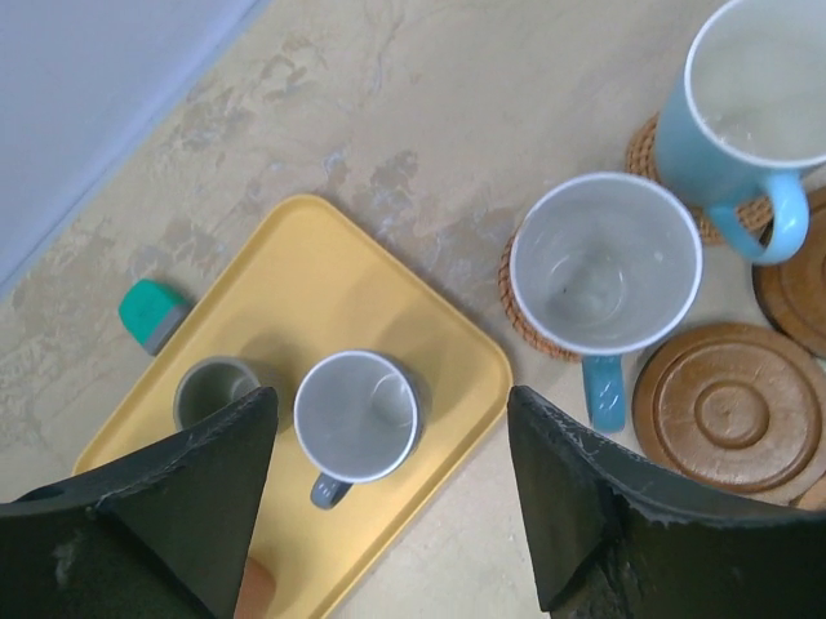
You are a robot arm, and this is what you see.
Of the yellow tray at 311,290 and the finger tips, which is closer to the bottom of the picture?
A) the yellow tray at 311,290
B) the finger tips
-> B)
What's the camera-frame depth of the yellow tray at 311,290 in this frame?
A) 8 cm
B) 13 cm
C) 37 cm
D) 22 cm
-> C)
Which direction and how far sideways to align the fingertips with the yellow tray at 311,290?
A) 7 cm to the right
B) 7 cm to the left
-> B)
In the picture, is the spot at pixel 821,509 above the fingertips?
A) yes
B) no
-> B)
